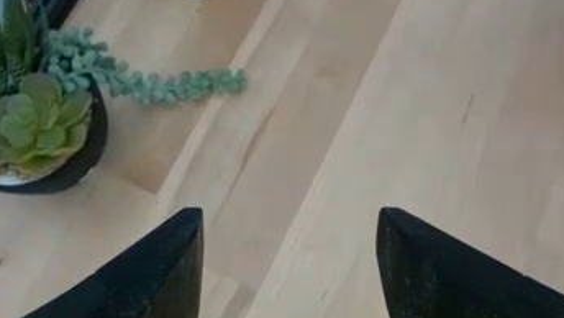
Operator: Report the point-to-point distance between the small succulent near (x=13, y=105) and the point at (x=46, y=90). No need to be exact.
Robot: Looks like 2 centimetres.
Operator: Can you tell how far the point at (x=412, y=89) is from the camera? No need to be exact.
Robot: Estimated at 38 centimetres.
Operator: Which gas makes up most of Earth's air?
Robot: Nitrogen makes up most of Earth's air.
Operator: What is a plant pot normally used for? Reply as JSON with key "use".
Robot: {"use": "holding soil and growing plants"}
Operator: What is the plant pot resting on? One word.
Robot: Table
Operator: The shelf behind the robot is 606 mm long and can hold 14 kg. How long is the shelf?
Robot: The shelf is 606 mm long.
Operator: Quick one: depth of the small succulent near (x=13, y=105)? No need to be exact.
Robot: The camera is 30 centimetres from the small succulent near (x=13, y=105).
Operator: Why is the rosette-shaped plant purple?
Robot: The rosette-shaped plant isn't purple; it's green.
